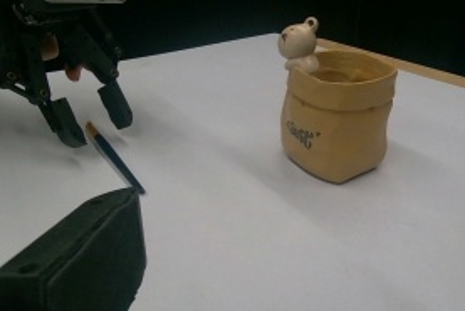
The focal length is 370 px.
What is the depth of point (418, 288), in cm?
19.0
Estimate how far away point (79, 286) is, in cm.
6.3
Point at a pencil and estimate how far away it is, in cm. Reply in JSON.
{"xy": [103, 145], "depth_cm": 31.8}
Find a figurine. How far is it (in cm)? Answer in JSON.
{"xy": [297, 37], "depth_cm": 24.7}
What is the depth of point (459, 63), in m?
1.483
